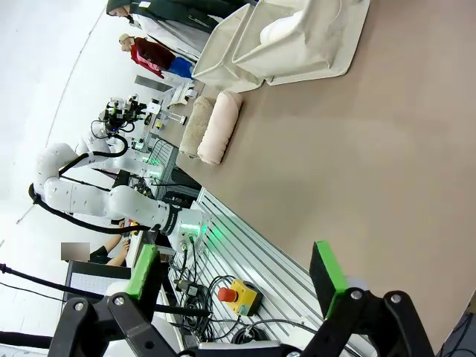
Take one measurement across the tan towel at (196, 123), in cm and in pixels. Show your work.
Physical size ≈ 20.1 cm
Edge pixels: (187, 155), (205, 98)
Apparent size = √((205 - 187)² + (155 - 98)²) = 60 px
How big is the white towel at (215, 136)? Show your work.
Physical size ≈ 21.2 cm
Edge pixels: (206, 162), (233, 92)
Apparent size = √((233 - 206)² + (162 - 92)²) = 75 px
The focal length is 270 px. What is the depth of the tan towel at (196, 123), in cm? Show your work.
Distance from the camera = focal length × physical size / apparent size = 270 × 20.1 / 60 = 90.5 cm
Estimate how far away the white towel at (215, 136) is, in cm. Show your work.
Distance from the camera = focal length × physical size / apparent size = 270 × 21.2 / 75 = 76.3 cm
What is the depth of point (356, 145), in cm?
38.1
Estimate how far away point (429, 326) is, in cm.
20.9
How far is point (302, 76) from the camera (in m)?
0.520
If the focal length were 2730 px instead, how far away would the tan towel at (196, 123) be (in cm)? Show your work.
Distance from the camera = focal length × physical size / apparent size = 2730 × 20.1 / 60 = 914.6 cm
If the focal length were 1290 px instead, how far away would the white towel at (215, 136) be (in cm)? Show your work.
Distance from the camera = focal length × physical size / apparent size = 1290 × 21.2 / 75 = 364.6 cm
